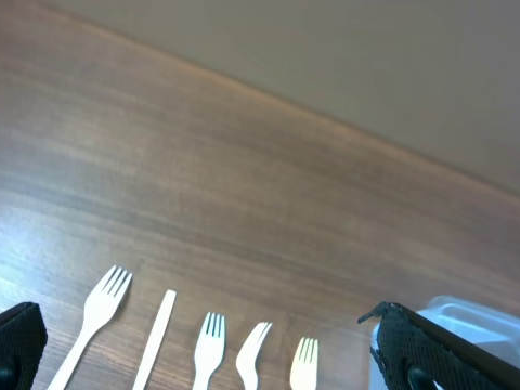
Prompt: What's the approach distance from the fingertips to the white plastic fork @ 210,339, in m? Number only.
Response: 0.169

